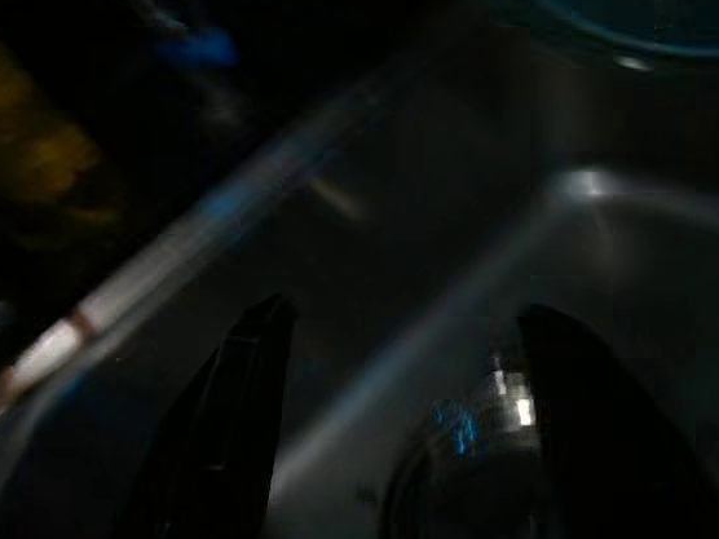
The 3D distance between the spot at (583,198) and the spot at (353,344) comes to 0.22 metres.
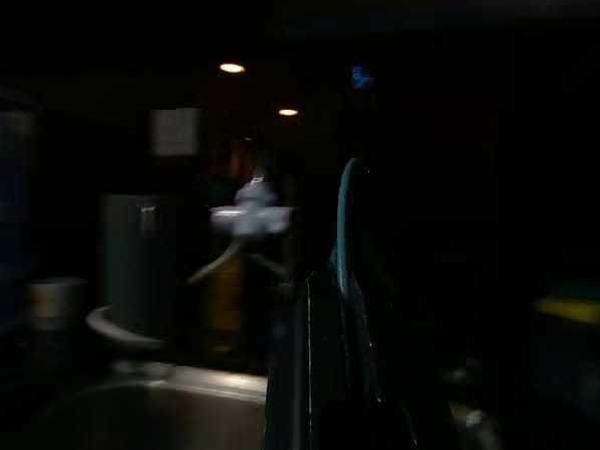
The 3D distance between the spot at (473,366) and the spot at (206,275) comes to 0.39 metres.
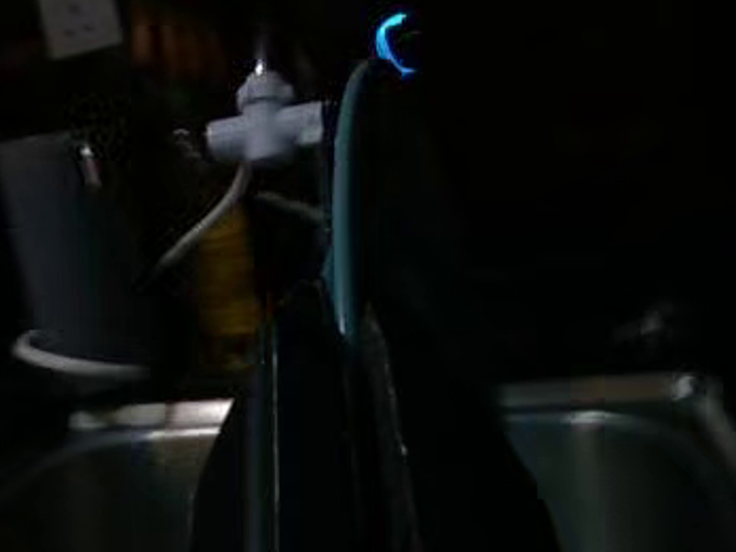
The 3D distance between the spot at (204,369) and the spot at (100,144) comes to 0.22 metres.
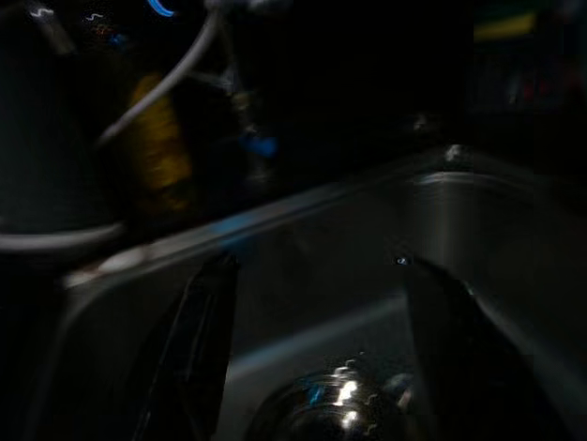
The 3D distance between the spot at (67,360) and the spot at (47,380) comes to 0.03 metres.
